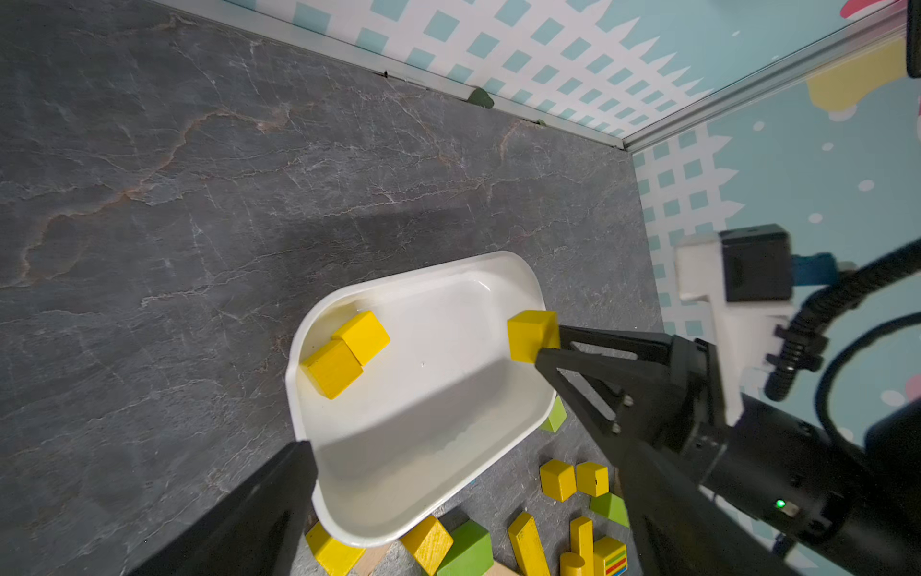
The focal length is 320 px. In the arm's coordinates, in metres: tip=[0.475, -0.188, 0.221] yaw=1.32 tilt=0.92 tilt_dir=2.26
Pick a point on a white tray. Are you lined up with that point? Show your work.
White tray: at (439, 406)
Where the gripper would land, going straight down: (306, 399)
Error right in the picture ≈ 0.124 m
Error up in the picture ≈ -0.015 m
Picture right, in the arm's axes = (cos(yaw), sin(yaw)) = (cos(1.32), sin(1.32)) = (0.248, 0.969)
Picture up, in the arm's axes = (-sin(yaw), cos(yaw)) = (-0.969, 0.248)
Move = error right × picture right + error up × picture up = 0.124 × (0.248, 0.969) + (-0.015) × (-0.969, 0.248) = (0.045, 0.116) m
Target = tip + move = (0.475, -0.188) + (0.045, 0.116) = (0.520, -0.072) m
Distance to move = √(0.045² + 0.116²) = 0.124 m
Lined up (within 0.02 m)? 0.124 ≥ 0.02, so no
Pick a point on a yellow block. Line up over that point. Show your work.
Yellow block: at (362, 332)
Where the gripper would land, going straight down: (306, 399)
Error right in the picture ≈ 0.030 m
Error up in the picture ≈ 0.047 m
Picture right, in the arm's axes = (cos(yaw), sin(yaw)) = (cos(1.32), sin(1.32)) = (0.248, 0.969)
Picture up, in the arm's axes = (-sin(yaw), cos(yaw)) = (-0.969, 0.248)
Move = error right × picture right + error up × picture up = 0.030 × (0.248, 0.969) + 0.047 × (-0.969, 0.248) = (-0.038, 0.041) m
Target = tip + move = (0.475, -0.188) + (-0.038, 0.041) = (0.437, -0.147) m
Distance to move = √((-0.038)² + 0.041²) = 0.056 m
Lined up before the move (within 0.02 m)? 0.056 ≥ 0.02, so no
